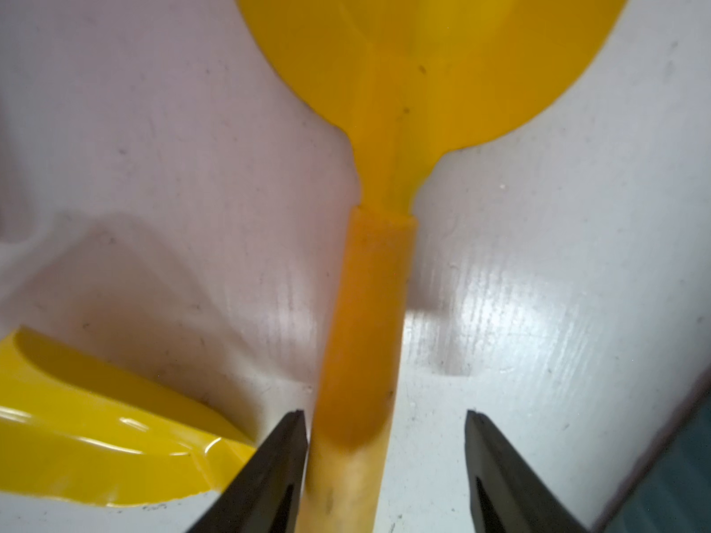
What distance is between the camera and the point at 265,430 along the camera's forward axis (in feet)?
0.406

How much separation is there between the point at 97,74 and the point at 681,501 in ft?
0.719

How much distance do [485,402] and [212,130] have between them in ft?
0.396

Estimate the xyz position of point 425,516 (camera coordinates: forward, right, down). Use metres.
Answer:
(0.144, 0.035, 0.114)

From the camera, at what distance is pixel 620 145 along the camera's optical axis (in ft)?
0.226

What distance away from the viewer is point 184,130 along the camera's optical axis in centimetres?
7.6

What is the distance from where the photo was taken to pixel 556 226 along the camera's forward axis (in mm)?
79

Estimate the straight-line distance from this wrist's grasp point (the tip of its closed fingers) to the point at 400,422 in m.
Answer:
0.025

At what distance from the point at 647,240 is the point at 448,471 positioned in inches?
4.46

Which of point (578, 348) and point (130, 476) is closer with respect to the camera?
point (578, 348)

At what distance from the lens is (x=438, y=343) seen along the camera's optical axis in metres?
0.100

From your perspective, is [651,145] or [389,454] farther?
[389,454]

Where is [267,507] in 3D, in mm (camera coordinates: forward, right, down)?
(71, -19, 51)

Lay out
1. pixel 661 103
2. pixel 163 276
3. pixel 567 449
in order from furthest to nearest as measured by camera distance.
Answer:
1. pixel 567 449
2. pixel 163 276
3. pixel 661 103

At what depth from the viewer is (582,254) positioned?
3.22 inches

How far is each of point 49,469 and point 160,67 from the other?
12.2 centimetres

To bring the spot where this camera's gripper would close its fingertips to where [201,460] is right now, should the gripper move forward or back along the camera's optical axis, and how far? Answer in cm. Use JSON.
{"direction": "forward", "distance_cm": 3.1}

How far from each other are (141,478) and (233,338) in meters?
0.069

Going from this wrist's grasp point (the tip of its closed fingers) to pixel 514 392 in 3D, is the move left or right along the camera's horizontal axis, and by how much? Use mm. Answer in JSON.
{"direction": "right", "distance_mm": 51}

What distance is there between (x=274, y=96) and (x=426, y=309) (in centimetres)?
6.9

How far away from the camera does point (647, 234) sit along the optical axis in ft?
0.254

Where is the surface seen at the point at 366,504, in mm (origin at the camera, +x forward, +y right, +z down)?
(88, 4, 65)

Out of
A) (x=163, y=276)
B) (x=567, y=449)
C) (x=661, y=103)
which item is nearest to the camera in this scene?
(x=661, y=103)

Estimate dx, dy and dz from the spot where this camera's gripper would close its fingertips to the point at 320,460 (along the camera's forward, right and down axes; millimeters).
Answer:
(-11, -18, 1)

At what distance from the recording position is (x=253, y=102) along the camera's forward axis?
2.86 inches

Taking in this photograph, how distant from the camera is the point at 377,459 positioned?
0.084m

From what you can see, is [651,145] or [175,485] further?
[175,485]
